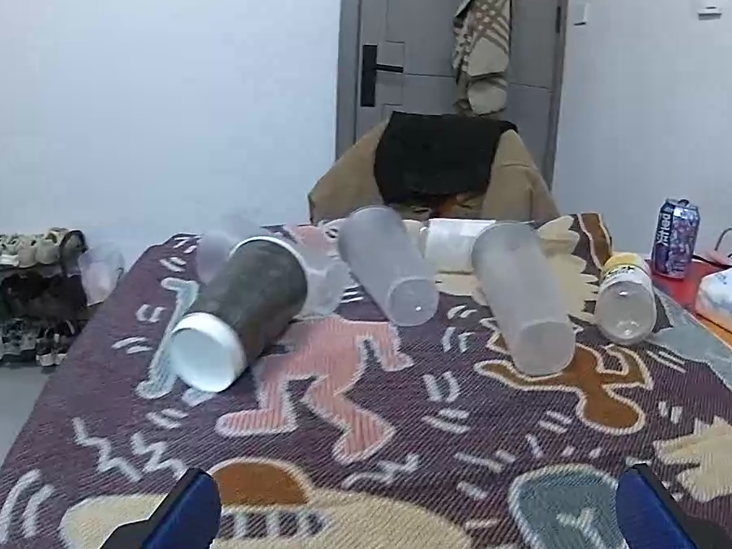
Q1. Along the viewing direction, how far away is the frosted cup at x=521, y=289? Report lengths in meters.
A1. 0.444

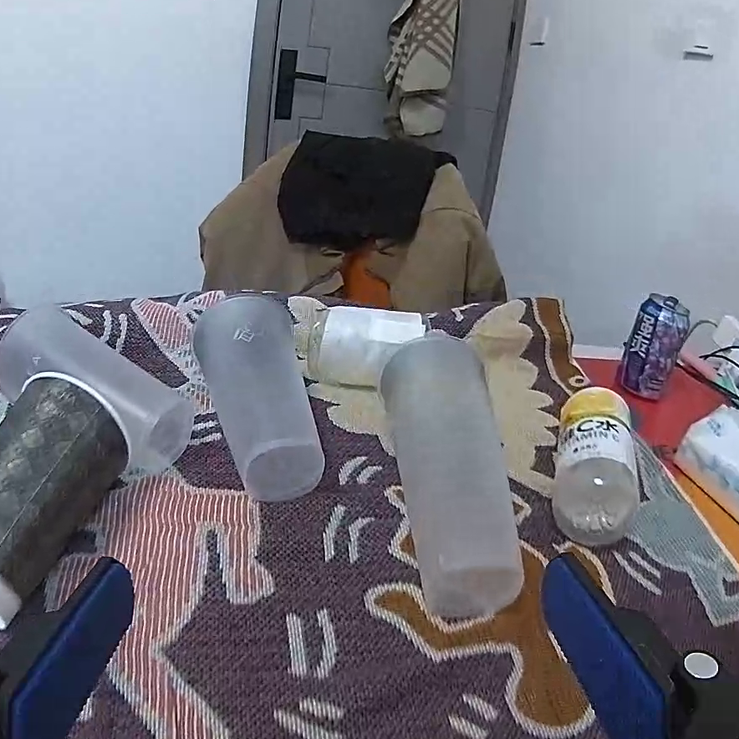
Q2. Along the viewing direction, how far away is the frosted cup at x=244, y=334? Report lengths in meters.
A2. 0.374

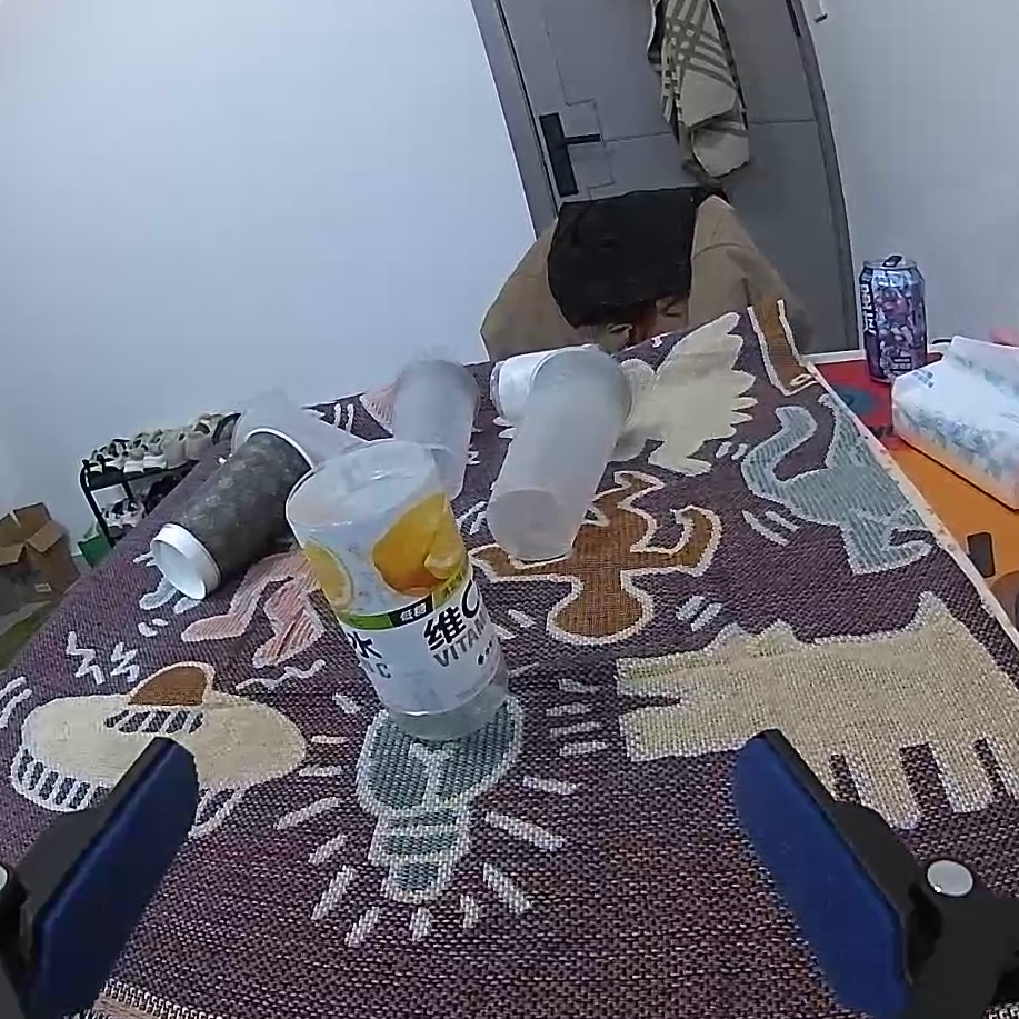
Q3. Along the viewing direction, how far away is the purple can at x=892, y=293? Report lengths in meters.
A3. 0.494

